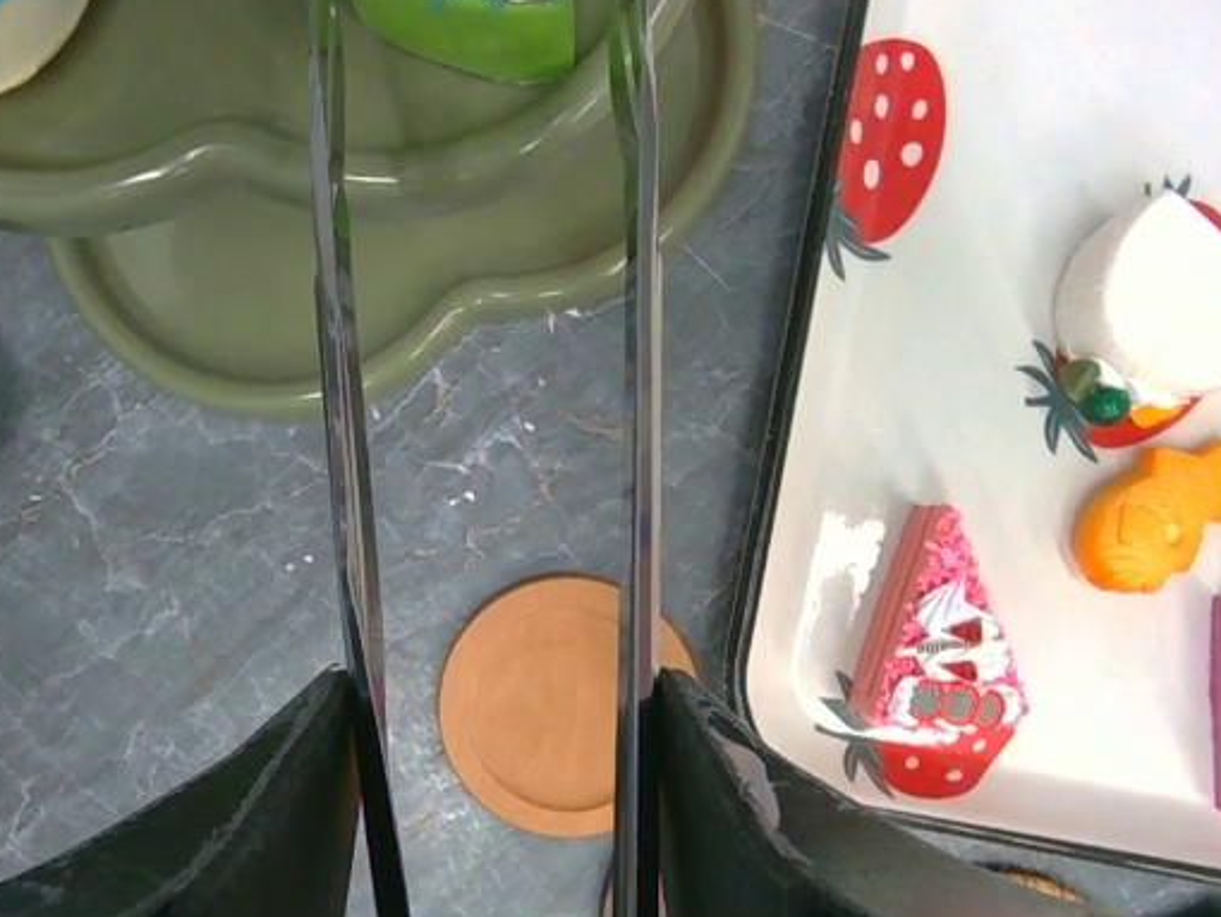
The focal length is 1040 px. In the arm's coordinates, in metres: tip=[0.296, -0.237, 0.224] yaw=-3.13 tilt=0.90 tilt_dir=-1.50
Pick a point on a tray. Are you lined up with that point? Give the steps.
Tray: pixel (1207, 106)
Going straight down, the gripper lands at: (554, 627)
Error right in the image ≈ 0.215 m
Error up in the image ≈ 0.169 m
Image right, in the arm's axes = (cos(yaw), sin(yaw)) = (cos(-3.13), sin(-3.13)) = (-1.000, -0.012)
Image up, in the arm's axes = (-sin(yaw), cos(yaw)) = (0.012, -1.000)
Move = error right * image right + error up * image up = 0.215 * (-1.000, -0.012) + 0.169 * (0.012, -1.000) = (-0.213, -0.172) m
Goal = tip + move = (0.296, -0.237) + (-0.213, -0.172) = (0.083, -0.409) m
Length of the move = sqrt((-0.213)^2 + (-0.172)^2) = 0.274 m
Lined up (within 0.02 m)? 0.274 >= 0.02, so no
